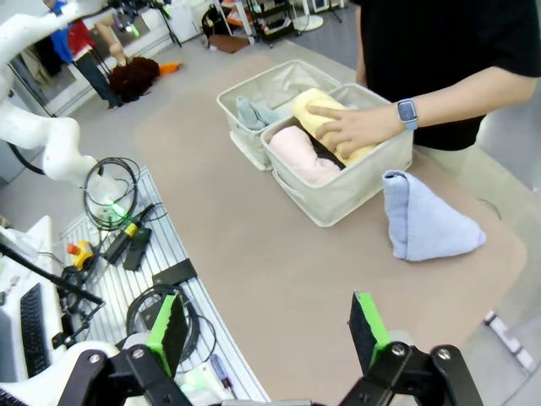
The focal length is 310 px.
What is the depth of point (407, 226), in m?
0.497
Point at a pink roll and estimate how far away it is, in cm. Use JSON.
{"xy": [300, 153], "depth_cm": 63.5}
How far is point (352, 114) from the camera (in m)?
0.553
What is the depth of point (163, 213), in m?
0.999
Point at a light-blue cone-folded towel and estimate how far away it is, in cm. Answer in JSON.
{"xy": [423, 222], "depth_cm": 48.3}
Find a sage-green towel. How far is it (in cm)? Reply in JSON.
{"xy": [252, 112], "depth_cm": 66.6}
